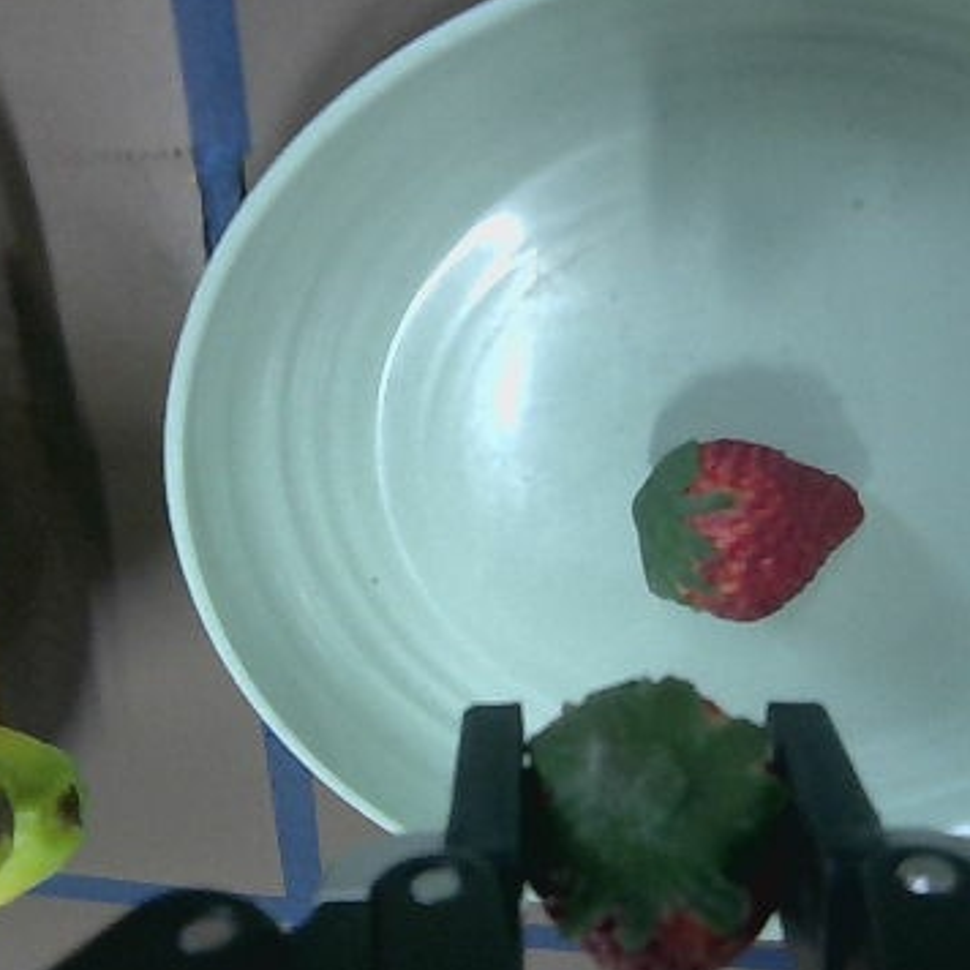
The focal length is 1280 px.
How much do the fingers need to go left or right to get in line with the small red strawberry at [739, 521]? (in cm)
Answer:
right by 1.6 centimeters
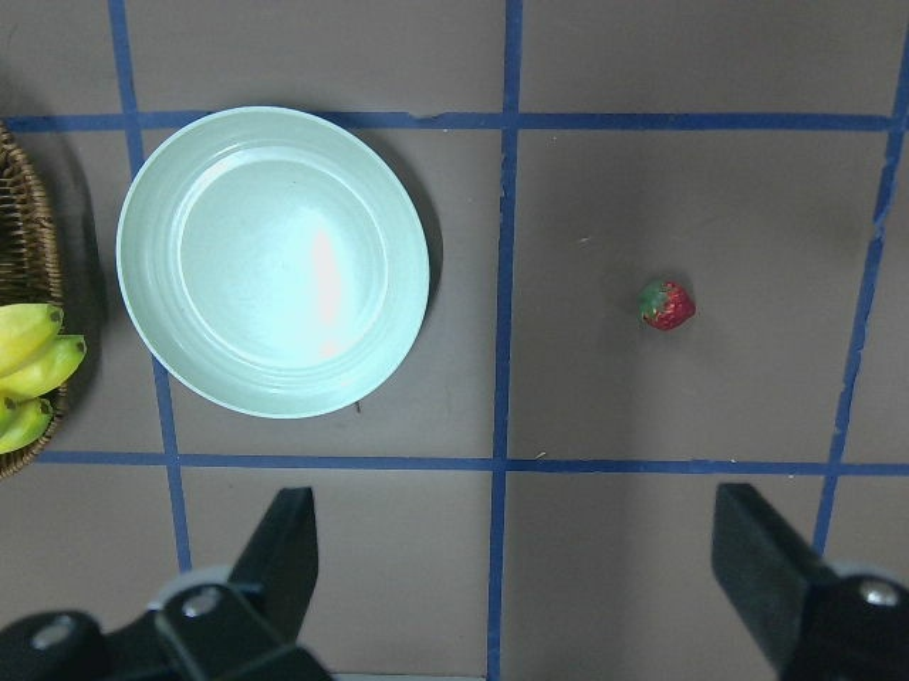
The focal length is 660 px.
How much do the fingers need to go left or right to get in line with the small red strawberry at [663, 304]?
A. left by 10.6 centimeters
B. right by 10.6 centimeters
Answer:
B.
